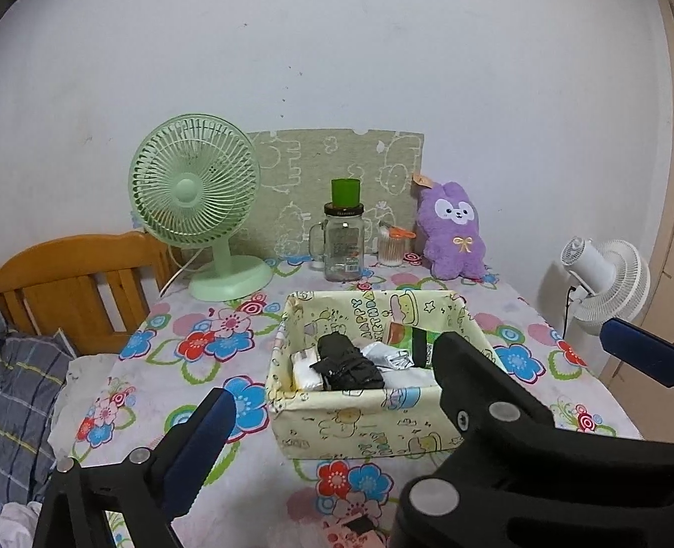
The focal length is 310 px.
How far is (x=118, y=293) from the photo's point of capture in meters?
0.660

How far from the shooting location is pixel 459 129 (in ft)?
1.986

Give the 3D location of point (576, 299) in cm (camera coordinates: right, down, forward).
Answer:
(63.9, 5.4, 63.7)

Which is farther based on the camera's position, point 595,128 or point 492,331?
point 595,128

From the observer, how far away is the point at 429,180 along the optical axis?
2.107ft

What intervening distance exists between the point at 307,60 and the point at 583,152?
77.5 cm

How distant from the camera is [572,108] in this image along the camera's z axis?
569 millimetres

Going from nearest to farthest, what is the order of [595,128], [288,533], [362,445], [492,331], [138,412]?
[288,533]
[362,445]
[138,412]
[492,331]
[595,128]

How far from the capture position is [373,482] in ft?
0.743

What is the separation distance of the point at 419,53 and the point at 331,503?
76.9 cm

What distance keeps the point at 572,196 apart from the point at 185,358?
3.302ft

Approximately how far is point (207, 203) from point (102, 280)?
1.712 ft

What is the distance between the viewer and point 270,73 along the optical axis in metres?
0.528

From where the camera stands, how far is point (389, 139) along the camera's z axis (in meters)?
0.611

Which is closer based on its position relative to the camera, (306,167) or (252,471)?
(252,471)

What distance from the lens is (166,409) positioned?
29.9 cm

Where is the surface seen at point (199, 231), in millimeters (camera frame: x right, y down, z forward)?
(-212, -69, 441)

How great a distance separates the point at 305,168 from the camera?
62.6 centimetres

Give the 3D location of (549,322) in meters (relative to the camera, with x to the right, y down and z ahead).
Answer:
(0.731, 0.152, 0.868)

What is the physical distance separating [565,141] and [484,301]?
56.6cm

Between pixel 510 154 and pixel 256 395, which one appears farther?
pixel 510 154

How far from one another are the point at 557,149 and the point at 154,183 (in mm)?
913

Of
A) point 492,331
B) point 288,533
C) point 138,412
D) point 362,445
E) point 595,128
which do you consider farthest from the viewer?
point 595,128
